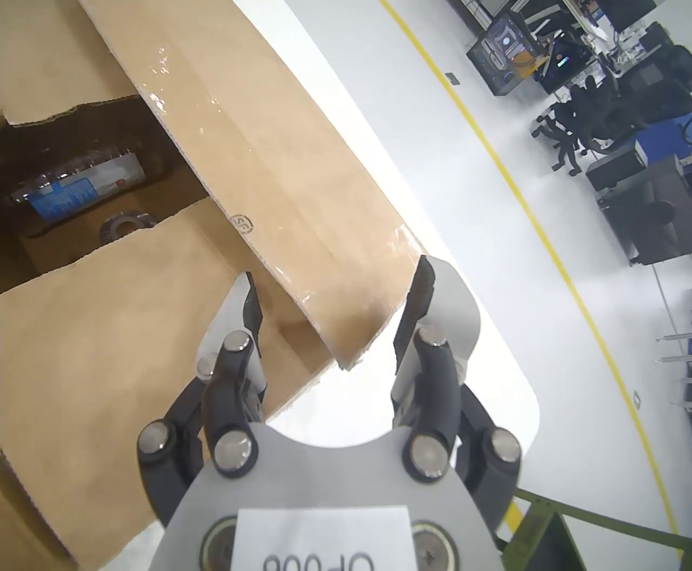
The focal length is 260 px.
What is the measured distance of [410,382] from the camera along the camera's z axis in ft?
0.255

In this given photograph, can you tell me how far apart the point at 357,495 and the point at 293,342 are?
3.62 inches

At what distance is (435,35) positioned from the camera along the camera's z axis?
77.47 inches

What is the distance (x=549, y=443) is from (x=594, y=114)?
2.453 metres

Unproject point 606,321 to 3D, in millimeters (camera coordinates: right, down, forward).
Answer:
(2180, 378, 1902)

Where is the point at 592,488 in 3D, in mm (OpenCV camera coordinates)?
(1584, 1316, 1360)

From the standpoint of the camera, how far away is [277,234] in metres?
0.124

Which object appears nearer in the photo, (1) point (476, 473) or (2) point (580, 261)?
(1) point (476, 473)

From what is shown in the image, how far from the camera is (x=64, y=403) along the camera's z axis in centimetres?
9.7

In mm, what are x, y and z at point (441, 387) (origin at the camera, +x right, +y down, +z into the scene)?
(29, 31, 69)

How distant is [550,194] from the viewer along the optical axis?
201.6 cm

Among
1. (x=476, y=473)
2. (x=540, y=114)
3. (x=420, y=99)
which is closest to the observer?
(x=476, y=473)

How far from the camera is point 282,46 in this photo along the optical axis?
41.0 centimetres

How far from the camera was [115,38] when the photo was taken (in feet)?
0.382

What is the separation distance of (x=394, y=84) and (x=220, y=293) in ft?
6.226

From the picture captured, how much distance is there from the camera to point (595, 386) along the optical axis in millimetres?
1617

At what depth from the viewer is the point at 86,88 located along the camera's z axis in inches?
4.99

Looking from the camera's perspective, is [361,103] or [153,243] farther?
[361,103]

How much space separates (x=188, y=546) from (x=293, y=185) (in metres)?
0.140

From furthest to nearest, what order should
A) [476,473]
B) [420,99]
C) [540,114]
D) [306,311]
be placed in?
[540,114] > [420,99] > [306,311] > [476,473]

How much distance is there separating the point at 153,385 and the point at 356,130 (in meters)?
0.433

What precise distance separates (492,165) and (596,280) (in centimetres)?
137.4

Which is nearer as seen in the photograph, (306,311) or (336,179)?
(306,311)
